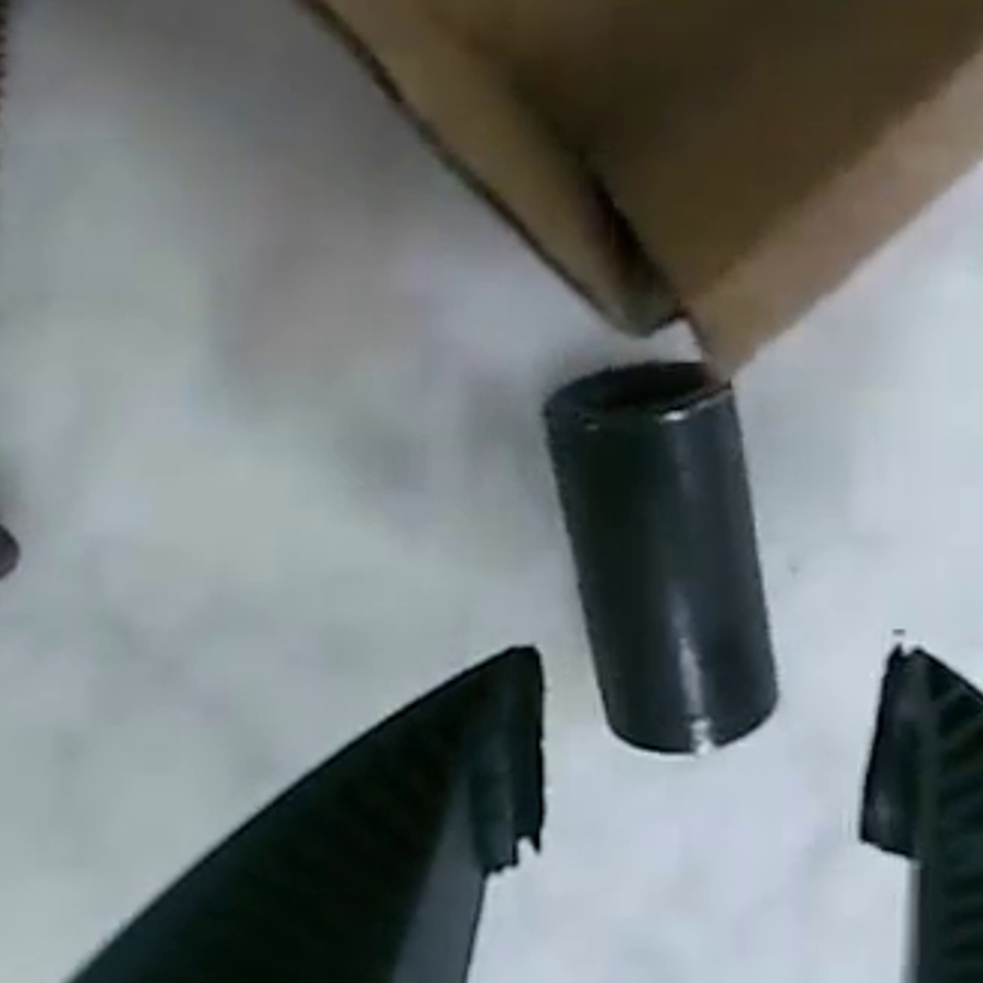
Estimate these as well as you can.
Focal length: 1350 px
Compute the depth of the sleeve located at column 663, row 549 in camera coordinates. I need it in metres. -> Somewhere near 0.132 metres.
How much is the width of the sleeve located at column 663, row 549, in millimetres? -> 19 millimetres wide.
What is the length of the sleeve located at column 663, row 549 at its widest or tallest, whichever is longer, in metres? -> It measures roughly 0.040 metres.
